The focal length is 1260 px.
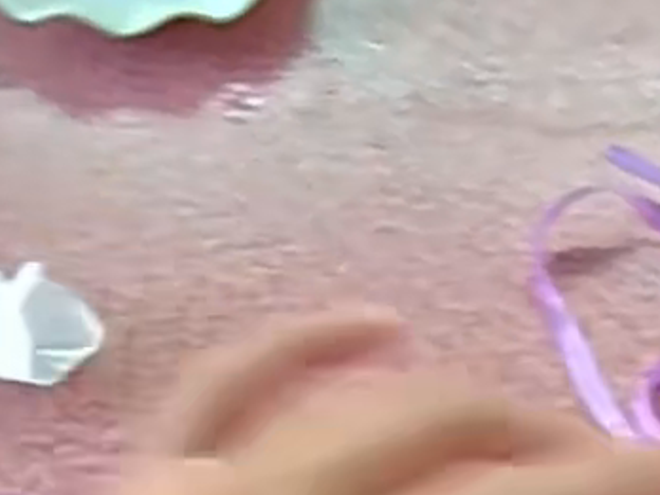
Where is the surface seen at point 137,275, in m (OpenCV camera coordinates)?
(-0.073, 0.011, 0.474)

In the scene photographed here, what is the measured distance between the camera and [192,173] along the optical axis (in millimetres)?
518

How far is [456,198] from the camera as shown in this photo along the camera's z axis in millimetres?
518

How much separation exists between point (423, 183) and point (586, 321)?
92 mm

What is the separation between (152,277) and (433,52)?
19.0 cm

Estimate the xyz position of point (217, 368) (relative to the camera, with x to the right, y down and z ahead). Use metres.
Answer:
(-0.023, 0.024, 0.253)

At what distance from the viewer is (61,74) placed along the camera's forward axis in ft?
1.801

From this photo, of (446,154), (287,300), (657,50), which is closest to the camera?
(287,300)

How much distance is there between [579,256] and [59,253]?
0.662 feet

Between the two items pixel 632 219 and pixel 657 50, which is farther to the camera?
pixel 657 50

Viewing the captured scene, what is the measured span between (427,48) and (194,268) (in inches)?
7.01

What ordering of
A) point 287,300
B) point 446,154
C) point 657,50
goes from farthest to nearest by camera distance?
1. point 657,50
2. point 446,154
3. point 287,300

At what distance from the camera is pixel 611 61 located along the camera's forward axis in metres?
0.588

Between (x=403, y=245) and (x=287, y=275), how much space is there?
50 millimetres

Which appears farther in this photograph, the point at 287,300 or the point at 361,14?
the point at 361,14

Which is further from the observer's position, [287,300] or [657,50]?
[657,50]

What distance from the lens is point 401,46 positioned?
23.16 inches

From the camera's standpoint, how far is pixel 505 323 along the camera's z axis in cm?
47.1

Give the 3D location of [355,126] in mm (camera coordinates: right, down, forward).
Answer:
(11, -52, 542)

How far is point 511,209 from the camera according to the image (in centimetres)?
51.5

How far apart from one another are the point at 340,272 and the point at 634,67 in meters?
0.192

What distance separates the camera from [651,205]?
1.687 feet

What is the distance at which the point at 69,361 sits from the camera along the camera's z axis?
425mm
